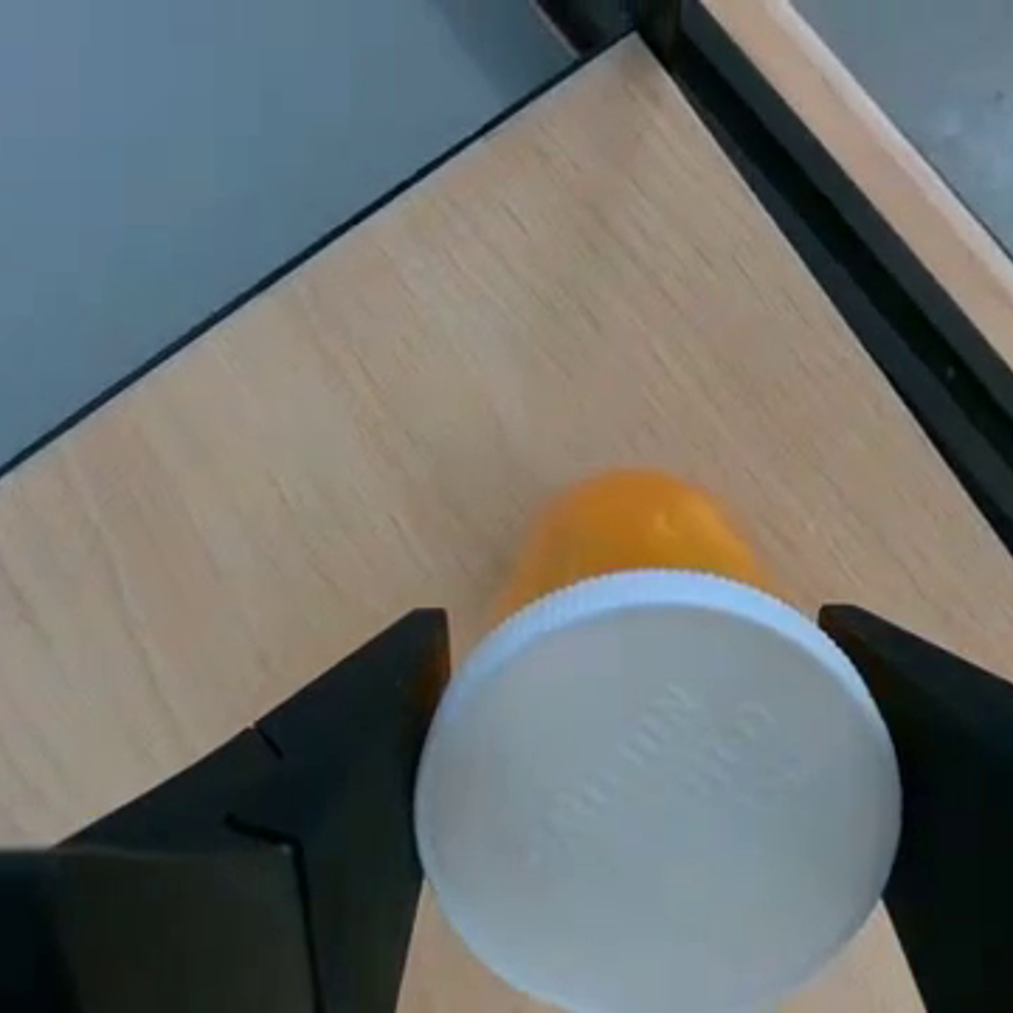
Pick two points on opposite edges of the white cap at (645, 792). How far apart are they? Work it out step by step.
Actual span ≈ 4.4 cm
Endpoints: (417, 792), (899, 792)
Span in the image = 899 − 417 = 482 px
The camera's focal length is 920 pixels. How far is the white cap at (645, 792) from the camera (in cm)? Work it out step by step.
Depth = focal length × actual span / span in the image = 920 × 4.4 / 482 = 8.4 cm
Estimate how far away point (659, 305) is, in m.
0.154
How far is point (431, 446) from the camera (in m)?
0.154
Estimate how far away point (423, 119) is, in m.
0.205
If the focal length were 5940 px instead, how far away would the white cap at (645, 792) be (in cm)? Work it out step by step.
Depth = focal length × actual span / span in the image = 5940 × 4.4 / 482 = 54.2 cm
